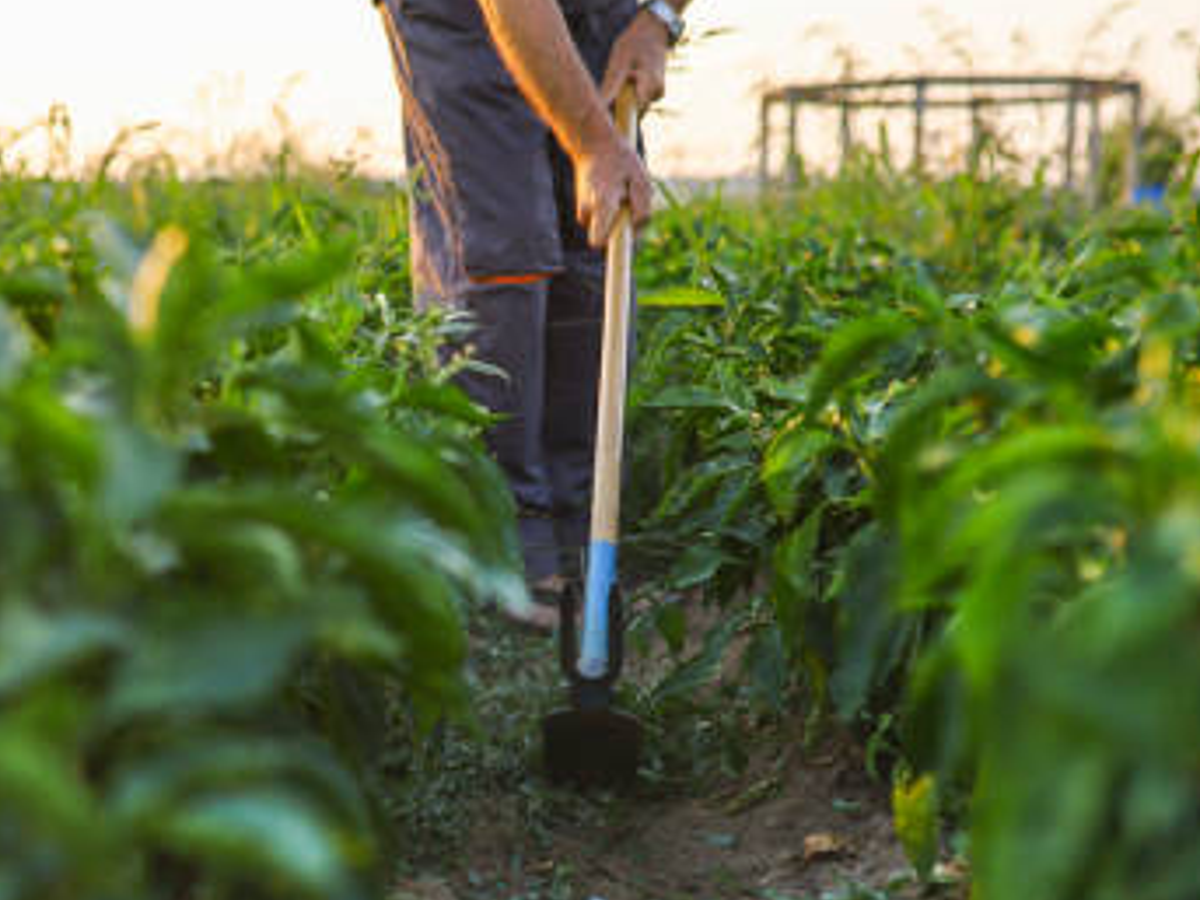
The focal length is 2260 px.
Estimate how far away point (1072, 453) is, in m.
1.651
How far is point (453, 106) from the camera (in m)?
3.593
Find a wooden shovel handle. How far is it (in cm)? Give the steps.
Location: (613, 358)
Opposite edges: (603, 541), (627, 89)
Size in the image = √((627 − 603)² + (541 − 89)²) = 453 px
True size ≈ 63.0 cm
Distance = focal length × true size ÷ size in the image = 2260 × 63.0 ÷ 453 = 314.3 cm
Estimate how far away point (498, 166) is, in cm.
359.0
